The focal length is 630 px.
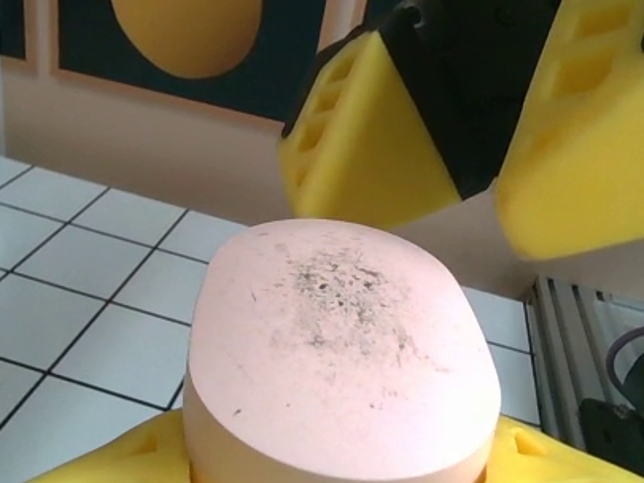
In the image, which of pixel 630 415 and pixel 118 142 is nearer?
pixel 630 415

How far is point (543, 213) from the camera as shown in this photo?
0.353ft

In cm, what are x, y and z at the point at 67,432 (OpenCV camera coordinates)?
(-18.1, 13.6, 44.6)

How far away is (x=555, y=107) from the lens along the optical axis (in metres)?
0.109

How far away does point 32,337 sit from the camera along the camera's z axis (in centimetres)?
51.7

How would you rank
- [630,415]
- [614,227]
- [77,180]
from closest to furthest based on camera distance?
[614,227] < [630,415] < [77,180]

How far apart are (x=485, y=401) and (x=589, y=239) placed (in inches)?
1.97

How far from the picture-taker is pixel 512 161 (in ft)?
0.359

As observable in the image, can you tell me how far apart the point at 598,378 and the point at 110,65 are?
0.637 metres

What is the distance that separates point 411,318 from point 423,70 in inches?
4.61

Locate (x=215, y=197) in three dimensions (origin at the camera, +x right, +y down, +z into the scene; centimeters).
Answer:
(-13.5, -5.5, 79.4)

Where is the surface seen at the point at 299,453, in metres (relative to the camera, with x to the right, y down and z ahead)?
(-0.002, 0.021, 0.064)

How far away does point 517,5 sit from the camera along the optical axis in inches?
6.45

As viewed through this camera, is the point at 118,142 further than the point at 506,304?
Yes

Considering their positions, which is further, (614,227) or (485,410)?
(614,227)

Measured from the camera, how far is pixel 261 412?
0.221 feet

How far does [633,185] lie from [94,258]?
59.0 cm

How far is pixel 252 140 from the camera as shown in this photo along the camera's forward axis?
75.2 centimetres

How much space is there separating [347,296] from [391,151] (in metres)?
0.094

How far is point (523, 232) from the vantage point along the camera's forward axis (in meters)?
0.109

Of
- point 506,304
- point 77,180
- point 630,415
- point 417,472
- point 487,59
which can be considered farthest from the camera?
point 77,180

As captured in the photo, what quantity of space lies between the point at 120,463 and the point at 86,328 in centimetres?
50.1

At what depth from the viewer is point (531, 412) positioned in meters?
0.559
